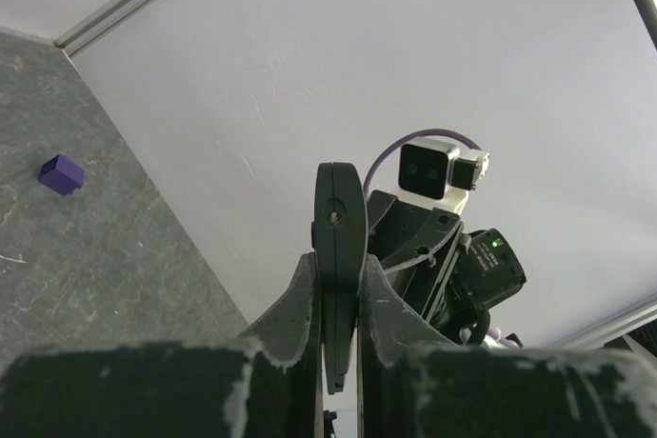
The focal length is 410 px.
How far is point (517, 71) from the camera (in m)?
0.759
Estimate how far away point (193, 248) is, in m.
0.790
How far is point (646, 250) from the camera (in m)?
0.820
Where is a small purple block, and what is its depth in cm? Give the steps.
Location: (62, 175)
Edge pixels: (53, 189), (71, 161)
Size in pixels = sqrt((71 - 53)^2 + (189 - 161)^2) = 33 px
True size: about 4.3 cm
Depth = focal length * true size / size in pixels = 410 * 4.3 / 33 = 53.4 cm
